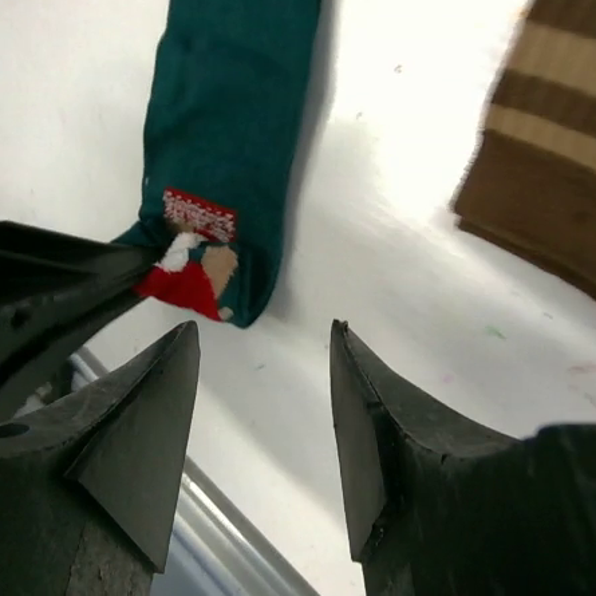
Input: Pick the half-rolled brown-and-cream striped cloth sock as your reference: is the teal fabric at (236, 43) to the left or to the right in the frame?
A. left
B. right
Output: A
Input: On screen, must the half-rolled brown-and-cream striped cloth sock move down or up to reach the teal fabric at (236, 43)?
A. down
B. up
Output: B
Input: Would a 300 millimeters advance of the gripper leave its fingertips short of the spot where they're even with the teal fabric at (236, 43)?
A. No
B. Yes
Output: A
